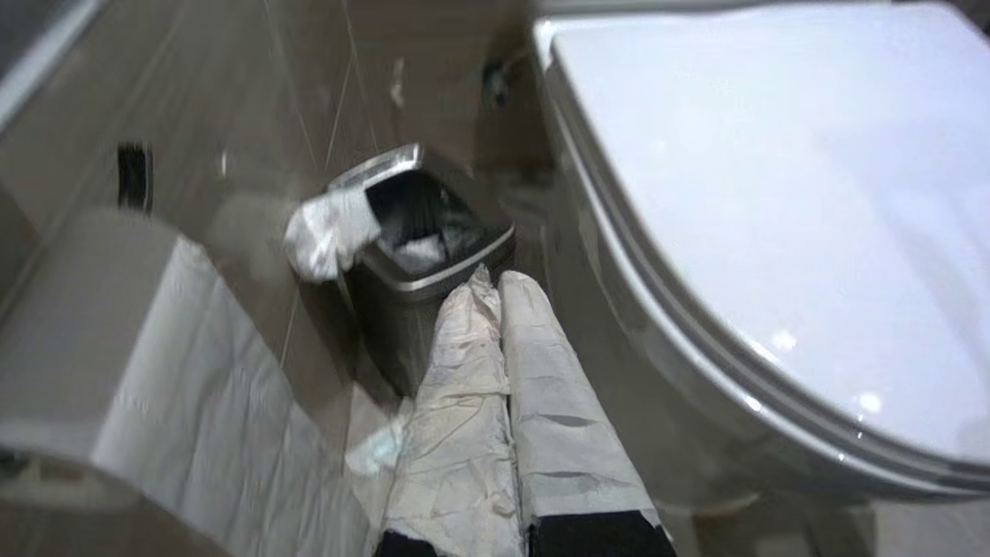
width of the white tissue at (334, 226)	4.1 inches
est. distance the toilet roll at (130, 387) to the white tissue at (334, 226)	19.1 inches
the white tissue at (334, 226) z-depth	26.2 inches
